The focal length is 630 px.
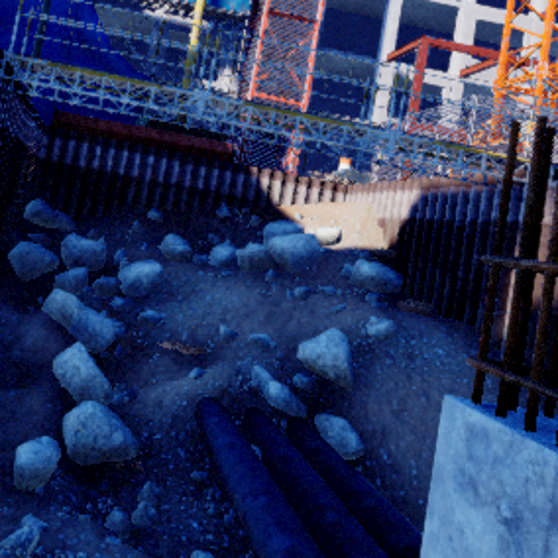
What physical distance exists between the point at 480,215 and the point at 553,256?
15.1 m

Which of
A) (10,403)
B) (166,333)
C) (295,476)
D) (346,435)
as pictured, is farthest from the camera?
(166,333)

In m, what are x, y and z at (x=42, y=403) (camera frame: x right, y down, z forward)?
(-4.57, 2.35, 11.88)

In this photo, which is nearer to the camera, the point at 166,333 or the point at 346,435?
the point at 346,435

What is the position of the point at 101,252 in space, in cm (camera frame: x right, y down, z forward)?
(-561, -84, 1911)

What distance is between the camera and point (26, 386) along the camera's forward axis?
1284cm

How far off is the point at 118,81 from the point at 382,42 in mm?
24341

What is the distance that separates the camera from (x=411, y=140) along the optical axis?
1418 centimetres

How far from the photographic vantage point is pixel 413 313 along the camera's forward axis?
1784 centimetres

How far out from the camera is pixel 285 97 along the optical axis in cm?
2909

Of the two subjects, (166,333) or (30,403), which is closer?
(30,403)

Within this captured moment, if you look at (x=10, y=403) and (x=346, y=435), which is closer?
(x=10, y=403)

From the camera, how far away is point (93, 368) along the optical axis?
12.4 m

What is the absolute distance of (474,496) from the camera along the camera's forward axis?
2565 millimetres

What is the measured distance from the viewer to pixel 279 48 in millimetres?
28827

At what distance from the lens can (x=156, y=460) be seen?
12.0 m

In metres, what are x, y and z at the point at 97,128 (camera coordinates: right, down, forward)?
(-6.79, -5.58, 22.08)

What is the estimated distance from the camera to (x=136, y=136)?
22.5 m

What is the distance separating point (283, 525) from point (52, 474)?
3.91 metres

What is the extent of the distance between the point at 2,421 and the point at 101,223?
474 inches

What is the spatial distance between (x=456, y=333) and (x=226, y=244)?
806 cm

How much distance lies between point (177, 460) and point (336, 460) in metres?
2.85

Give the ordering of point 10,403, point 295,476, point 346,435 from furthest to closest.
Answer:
point 346,435
point 10,403
point 295,476
